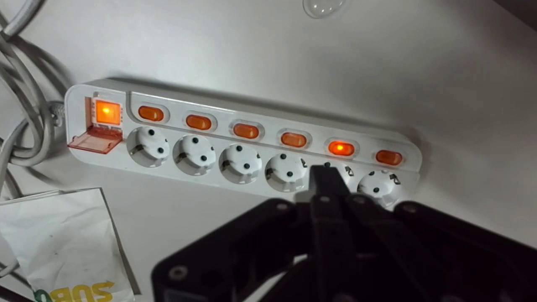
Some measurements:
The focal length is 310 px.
Q1. How far off is the large main switch @ [108, 112] from the end switch @ [388, 157]?
(A) 50.2 cm
(B) 6.3 cm
(C) 25.1 cm
(D) 12.6 cm
A1. (C) 25.1 cm

Q2. Ignore everything else; how wide is the large main switch @ [108, 112]?
(A) 0.2 cm
(B) 1.1 cm
(C) 0.5 cm
(D) 2.3 cm
A2. (D) 2.3 cm

Q3. Give me the range from the camera to the large main switch @ [108, 112].
(A) 19.5 cm
(B) 27.3 cm
A3. (B) 27.3 cm

